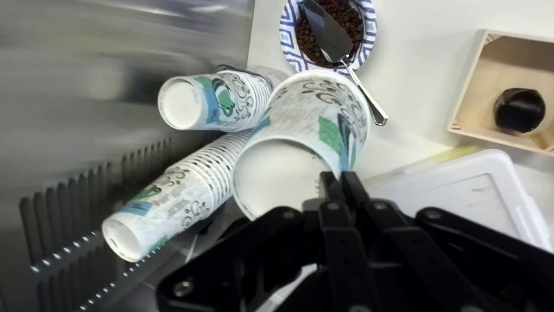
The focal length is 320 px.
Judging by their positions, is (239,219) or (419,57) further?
(239,219)

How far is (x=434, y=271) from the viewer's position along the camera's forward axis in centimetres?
8.4

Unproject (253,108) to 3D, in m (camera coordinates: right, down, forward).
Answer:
(-0.037, -0.073, 0.480)

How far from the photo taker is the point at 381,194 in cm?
43.3

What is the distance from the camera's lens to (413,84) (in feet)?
1.611

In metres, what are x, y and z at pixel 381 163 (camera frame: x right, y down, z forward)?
(0.179, 0.010, 0.554)

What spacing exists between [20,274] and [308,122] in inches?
14.70

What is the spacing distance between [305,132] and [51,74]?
29.2 cm

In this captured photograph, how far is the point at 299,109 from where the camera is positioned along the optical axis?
0.193 metres

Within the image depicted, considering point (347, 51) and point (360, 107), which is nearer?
point (360, 107)

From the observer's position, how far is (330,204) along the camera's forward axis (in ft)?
0.420

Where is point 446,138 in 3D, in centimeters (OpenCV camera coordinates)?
(26.2, -2.9, 49.8)

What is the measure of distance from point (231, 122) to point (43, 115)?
21.0 cm

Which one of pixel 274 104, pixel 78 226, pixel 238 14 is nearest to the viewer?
pixel 274 104

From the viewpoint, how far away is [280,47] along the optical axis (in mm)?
561

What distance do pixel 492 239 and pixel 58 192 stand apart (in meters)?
0.405

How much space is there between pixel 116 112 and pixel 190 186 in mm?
132

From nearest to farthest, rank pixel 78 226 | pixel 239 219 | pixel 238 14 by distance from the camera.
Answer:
1. pixel 78 226
2. pixel 238 14
3. pixel 239 219

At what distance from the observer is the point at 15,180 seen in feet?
1.030

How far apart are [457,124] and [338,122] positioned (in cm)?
33.2

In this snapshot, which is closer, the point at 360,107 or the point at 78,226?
the point at 360,107

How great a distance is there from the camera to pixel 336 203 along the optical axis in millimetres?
129

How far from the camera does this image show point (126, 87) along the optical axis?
1.308 feet
